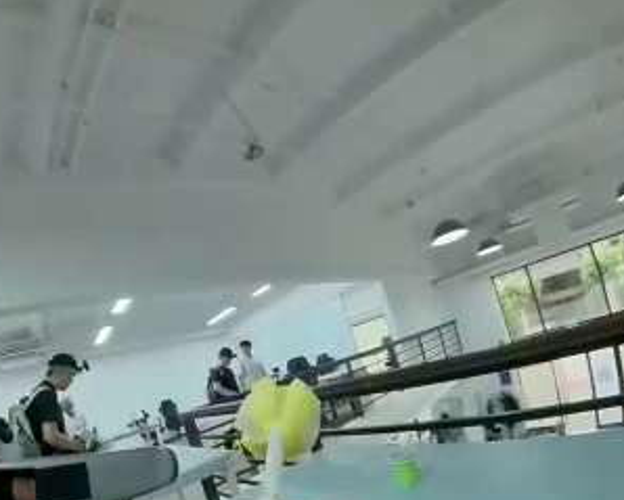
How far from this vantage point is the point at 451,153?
179.48 inches

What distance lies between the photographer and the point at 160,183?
3.224 m

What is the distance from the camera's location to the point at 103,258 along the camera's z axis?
8.057 ft

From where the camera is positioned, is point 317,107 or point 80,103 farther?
point 317,107

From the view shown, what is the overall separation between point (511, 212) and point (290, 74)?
4.509 metres

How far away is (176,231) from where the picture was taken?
3.116 m

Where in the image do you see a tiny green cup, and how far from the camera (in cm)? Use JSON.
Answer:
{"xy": [407, 478], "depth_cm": 66.0}

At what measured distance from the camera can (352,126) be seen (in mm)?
3924

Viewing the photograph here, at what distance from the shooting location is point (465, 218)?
5988mm

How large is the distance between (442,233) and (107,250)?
3853mm

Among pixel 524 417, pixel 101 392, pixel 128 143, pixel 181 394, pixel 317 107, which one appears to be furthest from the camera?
pixel 181 394

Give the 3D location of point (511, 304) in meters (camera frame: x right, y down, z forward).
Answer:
(3.911, 0.837, 5.752)

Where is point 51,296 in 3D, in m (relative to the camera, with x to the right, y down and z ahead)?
(-2.033, 0.229, 1.997)

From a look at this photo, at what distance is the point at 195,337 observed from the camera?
18.284ft

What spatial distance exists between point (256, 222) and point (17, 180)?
8.423 ft

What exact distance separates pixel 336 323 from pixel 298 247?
1968 mm

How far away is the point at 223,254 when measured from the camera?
3.397 metres

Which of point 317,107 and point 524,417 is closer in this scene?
point 524,417
